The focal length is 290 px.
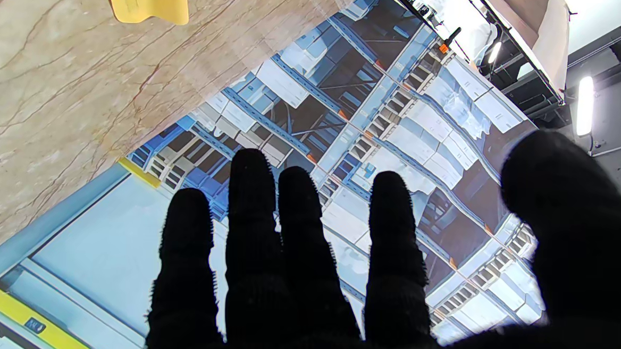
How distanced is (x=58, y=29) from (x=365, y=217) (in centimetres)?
48.7

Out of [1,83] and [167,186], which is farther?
[167,186]

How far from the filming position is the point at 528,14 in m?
2.067

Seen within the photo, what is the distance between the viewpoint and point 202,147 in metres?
0.499

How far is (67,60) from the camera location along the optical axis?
221 millimetres

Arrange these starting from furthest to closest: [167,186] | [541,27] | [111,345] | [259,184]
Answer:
1. [541,27]
2. [167,186]
3. [111,345]
4. [259,184]

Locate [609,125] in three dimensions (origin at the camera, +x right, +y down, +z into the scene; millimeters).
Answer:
(3235, -536, 3056)

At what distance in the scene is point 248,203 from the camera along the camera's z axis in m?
0.103

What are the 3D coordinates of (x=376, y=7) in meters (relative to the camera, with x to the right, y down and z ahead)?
(0.199, -0.505, 0.878)

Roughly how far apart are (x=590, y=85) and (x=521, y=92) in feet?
3.450

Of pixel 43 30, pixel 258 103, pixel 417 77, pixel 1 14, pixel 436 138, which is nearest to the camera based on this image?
pixel 1 14

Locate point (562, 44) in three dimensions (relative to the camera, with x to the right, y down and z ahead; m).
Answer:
(1.835, -0.946, 2.071)

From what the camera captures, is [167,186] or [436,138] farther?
[436,138]

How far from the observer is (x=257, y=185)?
0.351ft

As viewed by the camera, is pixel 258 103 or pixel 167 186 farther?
pixel 258 103

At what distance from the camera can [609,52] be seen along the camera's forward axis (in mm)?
3340

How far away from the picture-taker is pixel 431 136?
0.726 metres

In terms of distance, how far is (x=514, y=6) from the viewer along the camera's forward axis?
2026 mm

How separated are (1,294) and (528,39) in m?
2.566

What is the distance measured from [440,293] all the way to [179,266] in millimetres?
581

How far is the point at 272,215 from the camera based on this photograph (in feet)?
0.342

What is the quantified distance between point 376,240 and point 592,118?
14.793ft

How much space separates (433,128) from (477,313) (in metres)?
0.433
